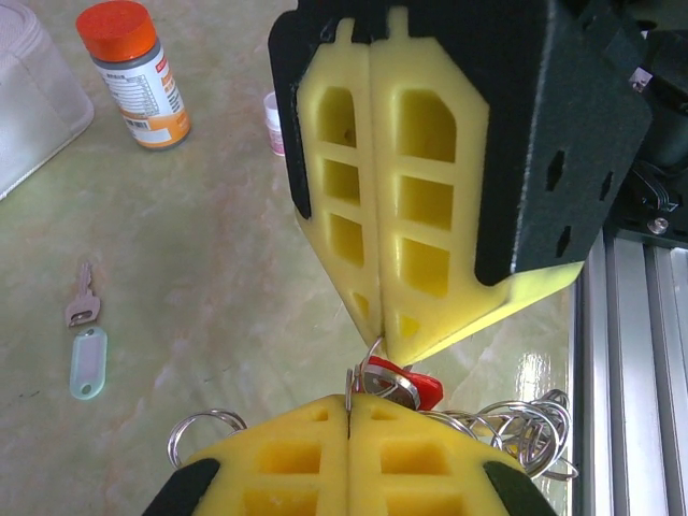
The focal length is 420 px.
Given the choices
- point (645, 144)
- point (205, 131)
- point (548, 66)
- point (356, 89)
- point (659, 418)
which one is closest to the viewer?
point (548, 66)

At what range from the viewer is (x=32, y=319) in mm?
297

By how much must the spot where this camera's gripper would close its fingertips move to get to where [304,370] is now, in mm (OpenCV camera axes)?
(-27, 45, 184)

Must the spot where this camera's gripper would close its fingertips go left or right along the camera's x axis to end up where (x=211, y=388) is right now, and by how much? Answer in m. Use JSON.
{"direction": "left", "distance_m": 0.087}

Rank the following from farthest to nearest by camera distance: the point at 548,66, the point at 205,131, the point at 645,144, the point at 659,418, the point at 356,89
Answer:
the point at 205,131
the point at 645,144
the point at 659,418
the point at 356,89
the point at 548,66

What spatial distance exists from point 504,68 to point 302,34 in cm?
3.7

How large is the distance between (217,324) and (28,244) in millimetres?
175

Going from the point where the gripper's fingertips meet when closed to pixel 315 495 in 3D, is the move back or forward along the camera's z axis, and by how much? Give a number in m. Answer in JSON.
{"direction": "back", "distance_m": 0.038}

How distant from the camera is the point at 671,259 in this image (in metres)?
0.32

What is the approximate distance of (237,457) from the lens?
0.06 metres

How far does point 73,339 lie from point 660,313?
16.37 inches

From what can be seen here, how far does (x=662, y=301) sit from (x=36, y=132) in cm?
51.7

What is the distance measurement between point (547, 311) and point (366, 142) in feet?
0.91

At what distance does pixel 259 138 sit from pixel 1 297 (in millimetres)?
240

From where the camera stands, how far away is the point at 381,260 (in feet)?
0.26

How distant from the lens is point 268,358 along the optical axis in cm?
28.3

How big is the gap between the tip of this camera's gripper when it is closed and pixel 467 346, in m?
0.21

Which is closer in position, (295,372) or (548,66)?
(548,66)

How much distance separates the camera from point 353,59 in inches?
2.56

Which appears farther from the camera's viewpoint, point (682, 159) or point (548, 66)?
point (682, 159)

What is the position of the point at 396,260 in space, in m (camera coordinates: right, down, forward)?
(0.009, 0.001, 0.076)

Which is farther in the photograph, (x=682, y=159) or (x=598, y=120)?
(x=682, y=159)

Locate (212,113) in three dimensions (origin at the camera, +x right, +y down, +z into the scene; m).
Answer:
(-0.130, -0.142, 0.415)

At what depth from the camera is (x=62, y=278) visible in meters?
0.32

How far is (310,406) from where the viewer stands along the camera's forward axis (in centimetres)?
8.3

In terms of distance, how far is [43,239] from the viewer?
1.099 ft

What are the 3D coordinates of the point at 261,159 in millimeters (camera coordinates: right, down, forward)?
(-74, -89, 382)
